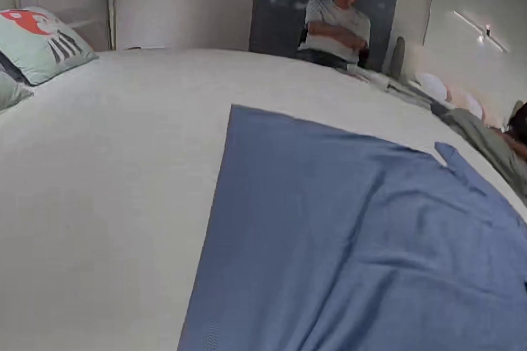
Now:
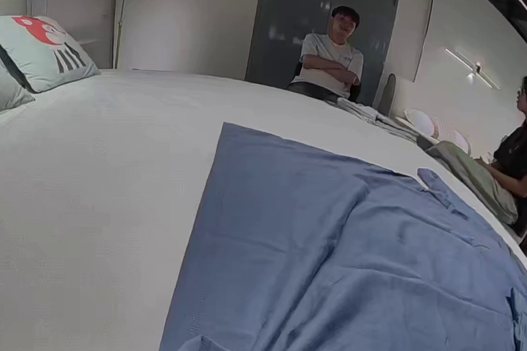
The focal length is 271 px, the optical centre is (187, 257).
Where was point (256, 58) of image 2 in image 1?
[259, 26]
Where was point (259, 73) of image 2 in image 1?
[263, 41]
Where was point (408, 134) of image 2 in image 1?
[421, 101]
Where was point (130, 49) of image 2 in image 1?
[127, 26]
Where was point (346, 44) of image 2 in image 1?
[351, 8]
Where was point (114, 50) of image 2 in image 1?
[111, 28]
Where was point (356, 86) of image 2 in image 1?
[365, 50]
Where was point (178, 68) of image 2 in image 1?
[179, 43]
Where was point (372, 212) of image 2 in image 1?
[391, 198]
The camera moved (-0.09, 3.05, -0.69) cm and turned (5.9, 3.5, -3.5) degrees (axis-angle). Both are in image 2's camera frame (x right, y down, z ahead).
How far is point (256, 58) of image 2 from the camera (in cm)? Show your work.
In image 1: (259, 26)
Lens distortion: too large to triangulate
Estimated depth ~ 215.7 cm
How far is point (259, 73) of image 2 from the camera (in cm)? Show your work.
In image 1: (263, 41)
Lens distortion: too large to triangulate
Estimated depth ~ 226.2 cm
